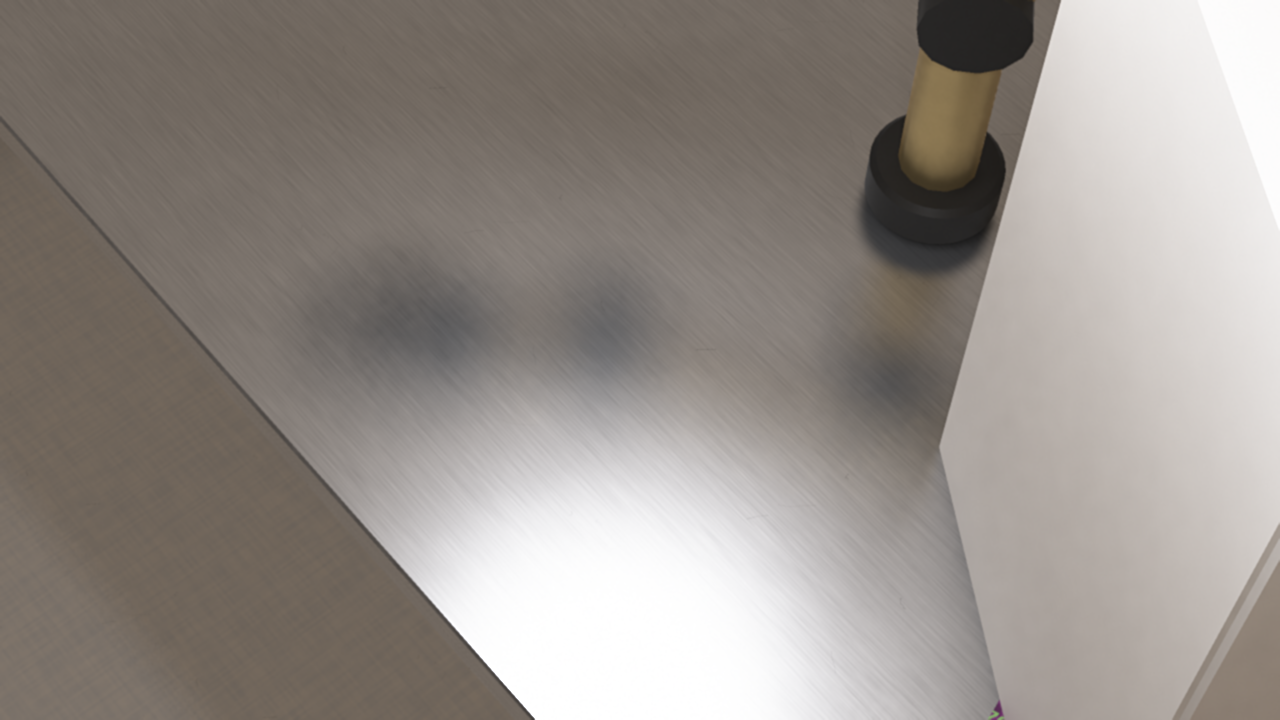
### the depth at the spot at <1134, 116>? Tell me briefly.
Looks like 3.1 feet.

### The spot at <378, 357> and the spot at <975, 335>: distance? Tell me briefly.
About 1.2 feet, straight-line.

### So how far away from us is the spot at <923, 189> in this picture? Tell me briefly.
Looks like 4.7 feet.

### Checking: how far is the spot at <378, 357> from my camera right now? Tell me briefly.
Close to 4.5 feet.

### Which has the larger distance to the camera, the spot at <1208, 355> or the spot at <975, 335>? Tell me briefly.
Farther: the spot at <975, 335>

### Distance, the spot at <923, 189> to the spot at <1113, 100>? Tell me briefly.
Just about 1.5 feet.

### depth from camera for the spot at <1113, 100>
Tell me briefly.
The depth is 3.2 feet.

### How far does the camera sit from the spot at <922, 149>? Tell me briefly.
It's roughly 4.6 feet from the lens.

